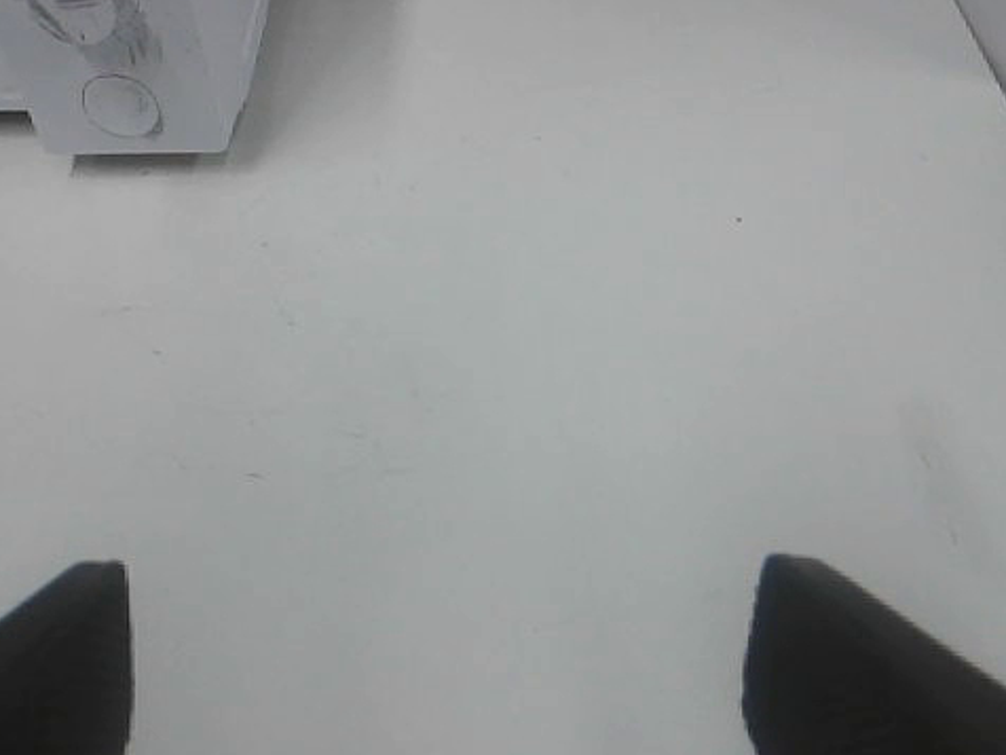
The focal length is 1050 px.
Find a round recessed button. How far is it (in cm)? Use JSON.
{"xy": [117, 104], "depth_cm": 50.2}
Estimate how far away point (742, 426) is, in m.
0.428
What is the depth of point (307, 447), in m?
0.430
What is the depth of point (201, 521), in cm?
41.0
